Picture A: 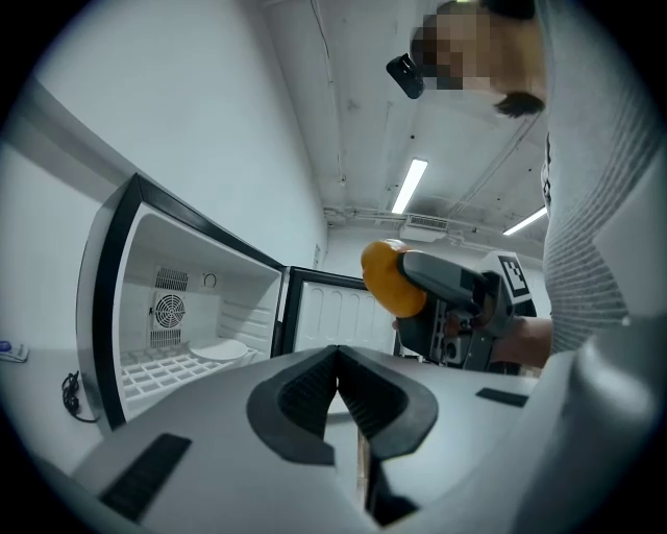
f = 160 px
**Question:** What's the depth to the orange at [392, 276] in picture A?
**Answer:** 14cm

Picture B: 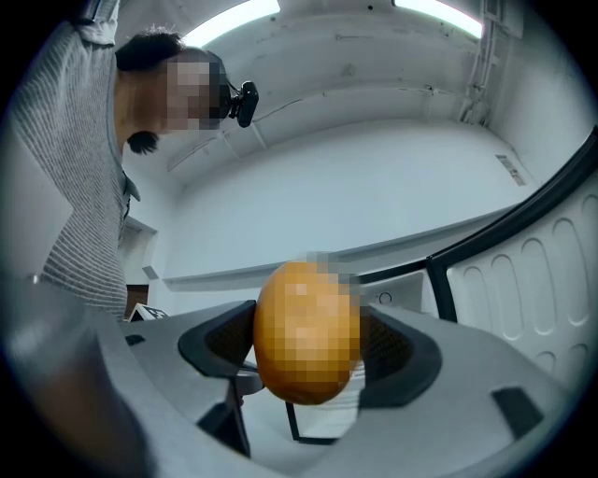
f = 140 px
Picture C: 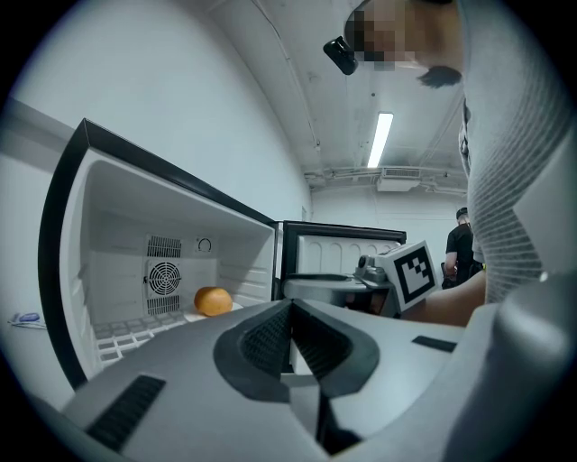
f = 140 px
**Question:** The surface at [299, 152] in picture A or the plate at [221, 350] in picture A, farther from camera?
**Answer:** the surface at [299, 152] in picture A

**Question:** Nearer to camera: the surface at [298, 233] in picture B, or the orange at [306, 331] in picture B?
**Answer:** the orange at [306, 331] in picture B

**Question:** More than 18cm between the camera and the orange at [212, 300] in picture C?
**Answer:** yes

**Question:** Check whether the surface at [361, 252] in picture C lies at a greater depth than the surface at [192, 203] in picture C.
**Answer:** yes

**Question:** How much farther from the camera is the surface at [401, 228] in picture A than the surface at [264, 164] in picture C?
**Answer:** 179cm

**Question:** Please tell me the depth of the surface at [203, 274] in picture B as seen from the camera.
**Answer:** 119cm

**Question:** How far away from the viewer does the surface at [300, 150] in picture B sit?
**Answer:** 149cm

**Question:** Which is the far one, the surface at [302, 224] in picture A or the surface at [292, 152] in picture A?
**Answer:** the surface at [302, 224] in picture A

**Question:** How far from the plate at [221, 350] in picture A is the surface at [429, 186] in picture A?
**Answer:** 336cm

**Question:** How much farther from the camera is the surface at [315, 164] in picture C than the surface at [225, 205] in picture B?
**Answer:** 134cm

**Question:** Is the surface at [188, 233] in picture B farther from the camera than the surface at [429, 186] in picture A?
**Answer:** no

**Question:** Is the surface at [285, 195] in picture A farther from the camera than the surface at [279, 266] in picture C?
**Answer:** yes

